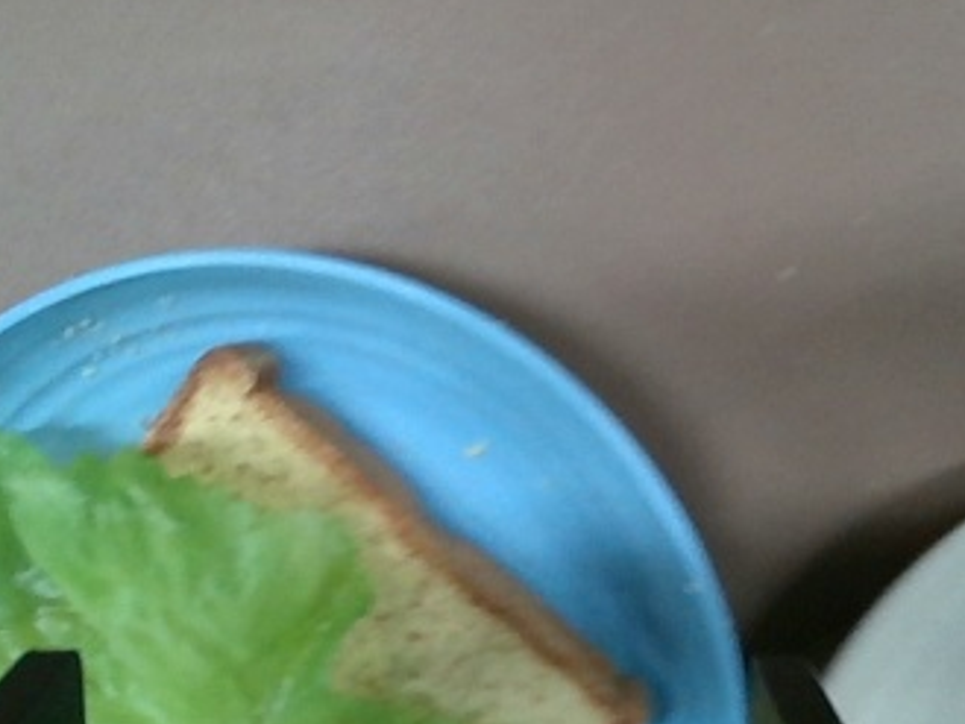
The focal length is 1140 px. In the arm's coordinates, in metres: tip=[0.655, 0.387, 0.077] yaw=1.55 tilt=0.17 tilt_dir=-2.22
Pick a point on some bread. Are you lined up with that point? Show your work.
Bread: pixel (453, 640)
Spot straight below the gripper: (490, 561)
Error right in the image ≈ -0.007 m
Error up in the image ≈ -0.014 m
Image right, in the arm's axes = (cos(yaw), sin(yaw)) = (cos(1.55), sin(1.55)) = (0.021, 1.000)
Image up, in the arm's axes = (-sin(yaw), cos(yaw)) = (-1.000, 0.021)
Move = error right × image right + error up × image up = -0.007 × (0.021, 1.000) + (-0.014) × (-1.000, 0.021) = (0.014, -0.007) m
New position = tip + move = (0.655, 0.387) + (0.014, -0.007) = (0.669, 0.380) m
Distance to move = √(0.014² + (-0.007)²) = 0.016 m
Lined up (within 0.02 m)? 0.016 < 0.02, so yes
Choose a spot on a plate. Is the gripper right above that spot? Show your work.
Plate: pixel (517, 458)
Spot straight below the gripper: (490, 561)
Error right in the image ≈ 0.006 m
Error up in the image ≈ 0.021 m
Image right, in the arm's axes = (cos(yaw), sin(yaw)) = (cos(1.55), sin(1.55)) = (0.021, 1.000)
Image up, in the arm's axes = (-sin(yaw), cos(yaw)) = (-1.000, 0.021)
Move = error right × image right + error up × image up = 0.006 × (0.021, 1.000) + 0.021 × (-1.000, 0.021) = (-0.021, 0.006) m
New position = tip + move = (0.655, 0.387) + (-0.021, 0.006) = (0.634, 0.393) m
Distance to move = √((-0.021)² + 0.006²) = 0.022 m
Lined up (within 0.02 m)? 0.022 ≥ 0.02, so no
